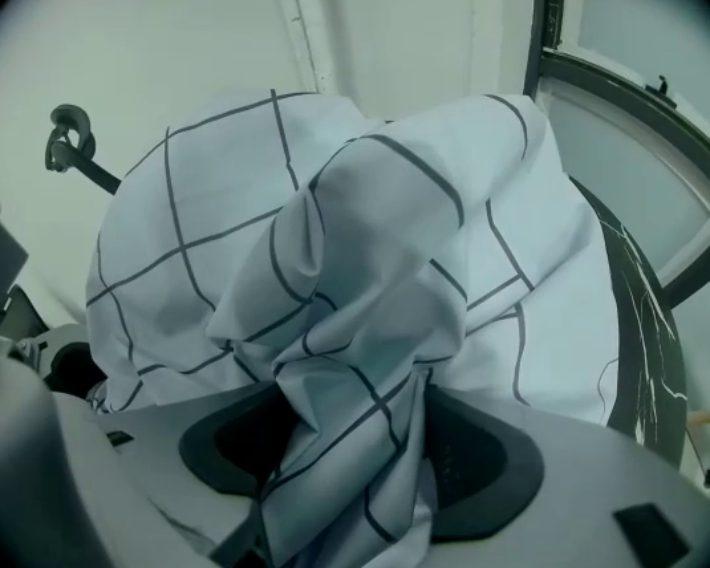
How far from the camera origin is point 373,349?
83mm

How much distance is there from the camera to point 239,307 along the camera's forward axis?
81mm

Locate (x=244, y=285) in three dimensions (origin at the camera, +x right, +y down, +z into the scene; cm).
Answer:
(-4.7, 0.1, 7.9)

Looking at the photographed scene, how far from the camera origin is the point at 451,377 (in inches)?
3.24

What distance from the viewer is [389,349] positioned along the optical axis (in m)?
0.082

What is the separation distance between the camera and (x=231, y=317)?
8.3cm

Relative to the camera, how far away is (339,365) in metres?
0.082

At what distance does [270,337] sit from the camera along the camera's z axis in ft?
0.280

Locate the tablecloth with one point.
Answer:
(360, 238)

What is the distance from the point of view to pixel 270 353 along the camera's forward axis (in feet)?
0.280

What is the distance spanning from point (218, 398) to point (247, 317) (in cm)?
3.6

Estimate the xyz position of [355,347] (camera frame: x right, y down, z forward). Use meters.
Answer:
(0.000, 0.027, 0.083)
